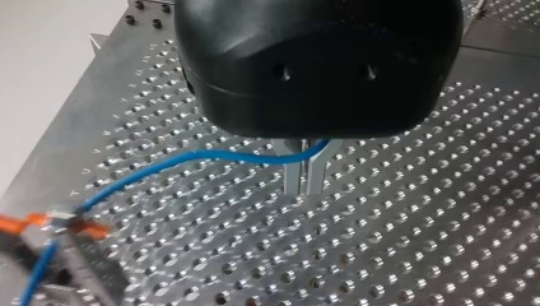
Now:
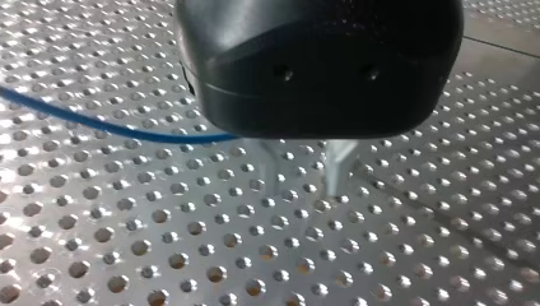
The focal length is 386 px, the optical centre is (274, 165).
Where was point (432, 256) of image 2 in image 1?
out of view
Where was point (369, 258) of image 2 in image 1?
out of view
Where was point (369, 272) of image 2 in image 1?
out of view
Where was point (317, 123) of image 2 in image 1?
on the gripper
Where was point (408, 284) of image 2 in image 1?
out of view
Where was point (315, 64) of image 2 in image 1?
on the gripper
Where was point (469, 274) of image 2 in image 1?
out of view
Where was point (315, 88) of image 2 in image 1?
on the gripper
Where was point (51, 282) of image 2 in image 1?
out of view
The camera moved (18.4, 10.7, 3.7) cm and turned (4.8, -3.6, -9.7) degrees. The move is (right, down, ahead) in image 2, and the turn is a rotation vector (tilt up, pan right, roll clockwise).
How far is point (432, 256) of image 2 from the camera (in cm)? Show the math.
In image 1: out of view, so can't triangulate
Depth: about 21.0 cm
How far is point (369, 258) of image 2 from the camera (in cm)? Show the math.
In image 1: out of view, so can't triangulate
Depth: about 20.4 cm
